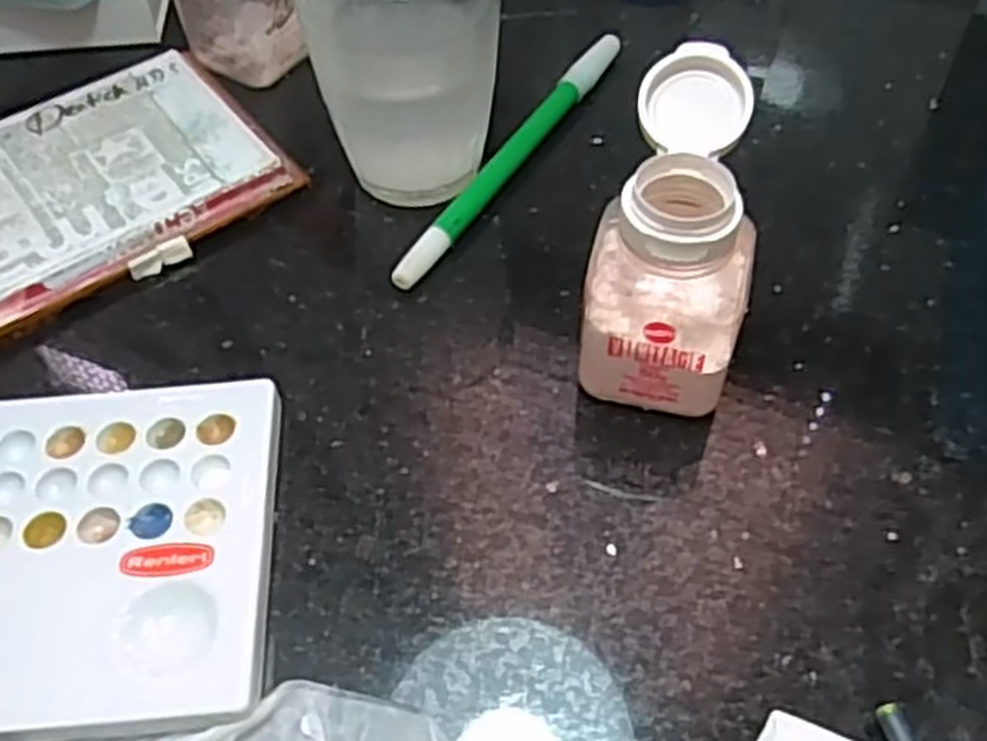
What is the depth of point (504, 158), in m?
0.321
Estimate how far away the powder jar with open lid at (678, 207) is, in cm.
25.3
